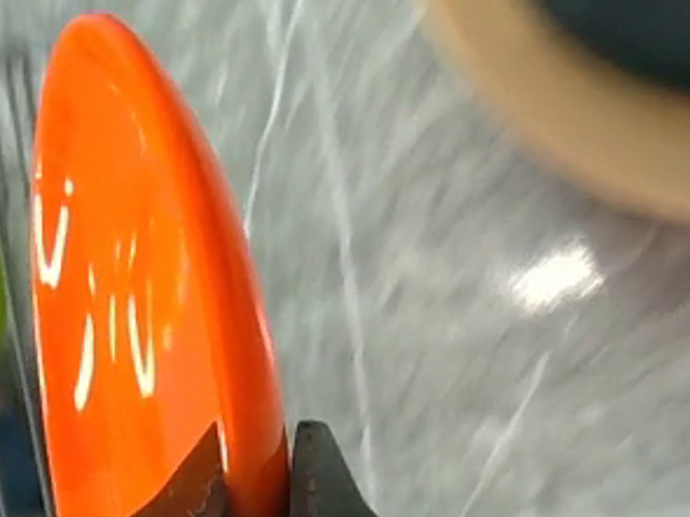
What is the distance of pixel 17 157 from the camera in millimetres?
536

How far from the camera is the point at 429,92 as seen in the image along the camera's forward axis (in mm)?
296

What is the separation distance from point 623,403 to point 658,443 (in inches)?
0.56

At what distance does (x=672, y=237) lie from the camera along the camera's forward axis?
24.3 centimetres

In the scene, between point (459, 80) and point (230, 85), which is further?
point (230, 85)

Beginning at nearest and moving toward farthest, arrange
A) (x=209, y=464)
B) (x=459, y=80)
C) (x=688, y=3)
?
1. (x=209, y=464)
2. (x=688, y=3)
3. (x=459, y=80)

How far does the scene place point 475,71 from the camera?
245 mm

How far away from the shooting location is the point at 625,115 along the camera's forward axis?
8.92 inches

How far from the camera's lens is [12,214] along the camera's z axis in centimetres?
55.3

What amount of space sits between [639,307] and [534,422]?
54 mm

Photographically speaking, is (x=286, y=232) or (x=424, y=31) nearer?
(x=424, y=31)

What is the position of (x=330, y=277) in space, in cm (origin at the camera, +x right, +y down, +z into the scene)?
(-0.6, 0.7, 34.4)

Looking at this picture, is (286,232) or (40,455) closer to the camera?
(286,232)

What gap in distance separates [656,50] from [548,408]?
113mm

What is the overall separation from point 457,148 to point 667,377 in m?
0.09

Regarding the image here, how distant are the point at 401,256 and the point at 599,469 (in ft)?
0.32

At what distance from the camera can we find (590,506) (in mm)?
273

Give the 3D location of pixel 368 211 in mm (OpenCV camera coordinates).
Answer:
(8, -16, 325)

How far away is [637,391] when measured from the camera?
0.26 metres

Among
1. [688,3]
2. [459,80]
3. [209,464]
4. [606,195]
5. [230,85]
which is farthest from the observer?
[230,85]

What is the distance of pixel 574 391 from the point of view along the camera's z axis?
0.891ft

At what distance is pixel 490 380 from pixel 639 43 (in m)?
0.12

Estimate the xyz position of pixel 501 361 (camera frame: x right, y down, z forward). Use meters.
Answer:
(0.049, 0.033, 0.291)
